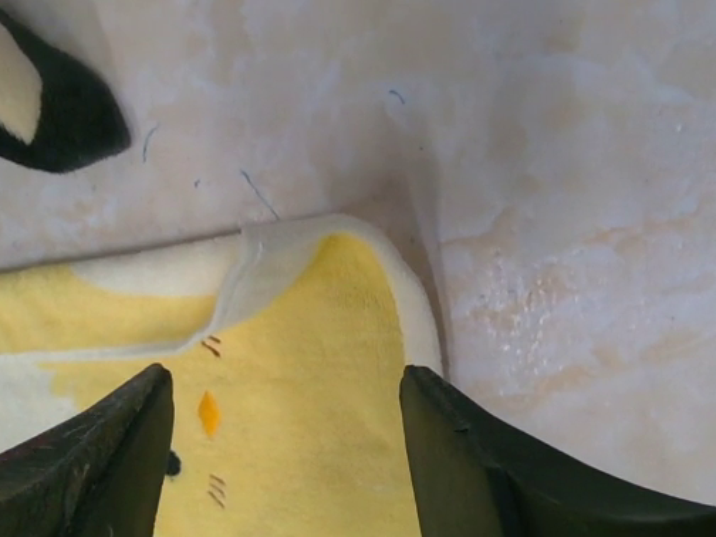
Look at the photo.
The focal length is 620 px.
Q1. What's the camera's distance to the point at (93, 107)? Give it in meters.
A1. 0.244 meters

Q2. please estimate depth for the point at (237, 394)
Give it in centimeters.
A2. 27.4 centimeters

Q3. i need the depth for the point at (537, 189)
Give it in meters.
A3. 0.203 meters

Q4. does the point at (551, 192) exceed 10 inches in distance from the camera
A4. no

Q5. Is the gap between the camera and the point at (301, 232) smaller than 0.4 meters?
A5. yes

